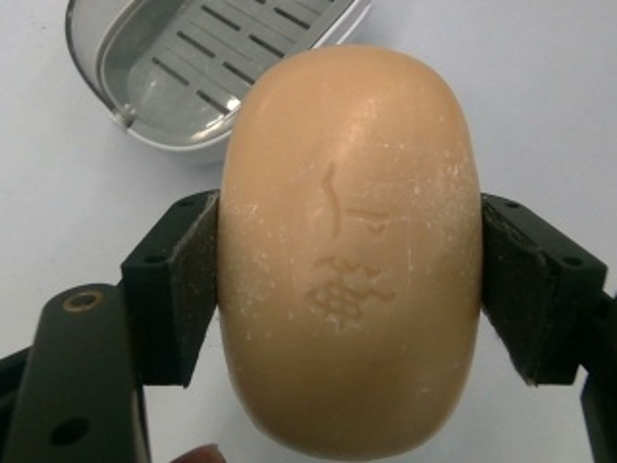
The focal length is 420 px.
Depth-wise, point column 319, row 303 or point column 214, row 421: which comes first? point column 319, row 303
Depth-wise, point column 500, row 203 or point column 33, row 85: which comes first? point column 500, row 203
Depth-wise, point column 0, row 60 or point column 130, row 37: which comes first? point column 130, row 37
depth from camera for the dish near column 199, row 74 176 millimetres
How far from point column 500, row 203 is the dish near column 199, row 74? 134 millimetres
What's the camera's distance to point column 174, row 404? 194 millimetres
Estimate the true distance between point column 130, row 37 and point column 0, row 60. 90 millimetres
